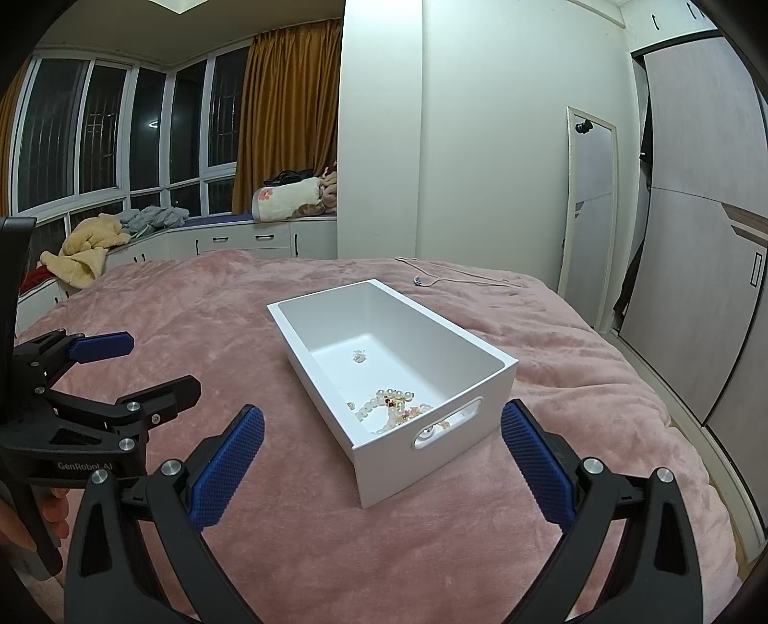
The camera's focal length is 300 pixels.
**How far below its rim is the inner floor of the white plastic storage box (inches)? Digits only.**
4

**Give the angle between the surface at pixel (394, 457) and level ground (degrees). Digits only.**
88

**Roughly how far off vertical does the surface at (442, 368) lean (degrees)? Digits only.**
4

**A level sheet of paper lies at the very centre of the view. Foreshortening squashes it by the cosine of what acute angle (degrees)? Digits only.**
65

